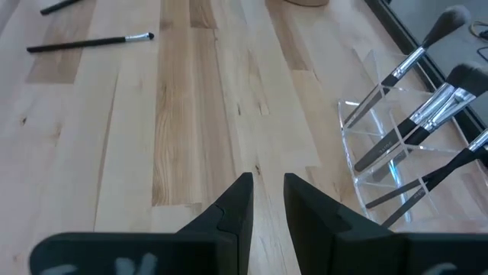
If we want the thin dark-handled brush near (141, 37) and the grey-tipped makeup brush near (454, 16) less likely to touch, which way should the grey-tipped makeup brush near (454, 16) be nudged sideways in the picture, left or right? right
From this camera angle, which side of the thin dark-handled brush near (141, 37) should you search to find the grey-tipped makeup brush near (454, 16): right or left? right
